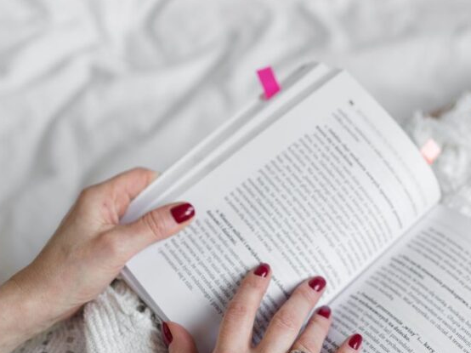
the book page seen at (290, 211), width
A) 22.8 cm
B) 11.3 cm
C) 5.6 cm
B
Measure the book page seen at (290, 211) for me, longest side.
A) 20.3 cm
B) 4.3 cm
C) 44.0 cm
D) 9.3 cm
A
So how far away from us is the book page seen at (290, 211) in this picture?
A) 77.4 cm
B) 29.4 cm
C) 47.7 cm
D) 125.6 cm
A
